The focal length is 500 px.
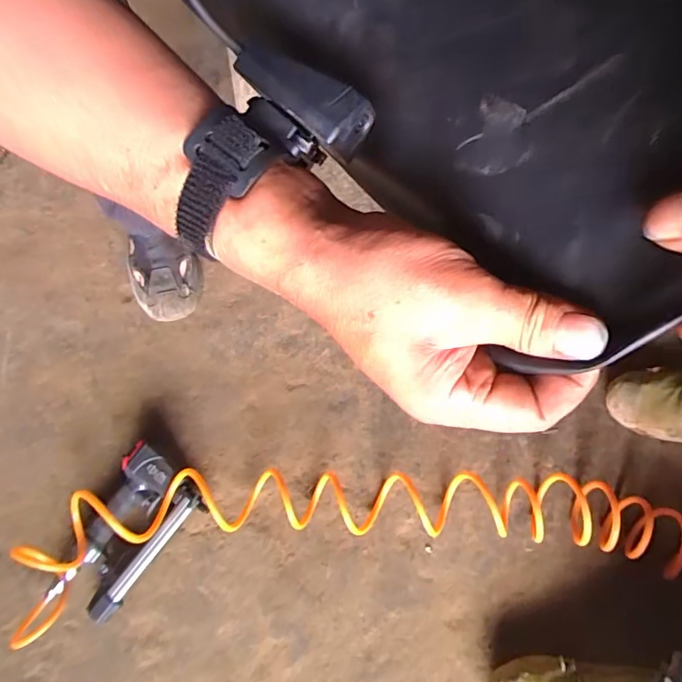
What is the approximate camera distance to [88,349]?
2.754 ft

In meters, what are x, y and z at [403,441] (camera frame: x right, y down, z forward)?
(0.093, 0.151, 0.756)

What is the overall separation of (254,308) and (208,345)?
0.316ft

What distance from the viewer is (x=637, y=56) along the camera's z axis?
0.657 feet

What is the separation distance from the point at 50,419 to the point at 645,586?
1061 mm

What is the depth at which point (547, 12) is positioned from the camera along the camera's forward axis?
0.223m

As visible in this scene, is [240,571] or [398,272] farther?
[240,571]

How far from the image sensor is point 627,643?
2.943 feet

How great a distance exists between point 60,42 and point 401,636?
71.3 centimetres

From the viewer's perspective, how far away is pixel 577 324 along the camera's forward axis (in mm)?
195

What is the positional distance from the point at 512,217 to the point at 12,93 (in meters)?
0.229

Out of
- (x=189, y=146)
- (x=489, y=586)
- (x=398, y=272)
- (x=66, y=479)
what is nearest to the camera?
(x=398, y=272)

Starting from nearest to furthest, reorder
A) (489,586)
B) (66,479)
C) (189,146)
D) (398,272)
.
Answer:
1. (398,272)
2. (189,146)
3. (489,586)
4. (66,479)

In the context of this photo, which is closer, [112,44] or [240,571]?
[112,44]

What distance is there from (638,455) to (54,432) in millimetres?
872

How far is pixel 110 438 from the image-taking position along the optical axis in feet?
2.538

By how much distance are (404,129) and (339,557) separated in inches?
23.66

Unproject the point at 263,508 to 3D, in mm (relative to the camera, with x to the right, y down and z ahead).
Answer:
(-112, 243, 731)

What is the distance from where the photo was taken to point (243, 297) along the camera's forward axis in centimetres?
85.4

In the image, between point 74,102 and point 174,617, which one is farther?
point 174,617

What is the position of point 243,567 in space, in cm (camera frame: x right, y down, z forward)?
(-13.6, 31.5, 70.3)

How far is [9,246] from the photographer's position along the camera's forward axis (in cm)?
91.4

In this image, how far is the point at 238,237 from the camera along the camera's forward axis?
0.723 feet
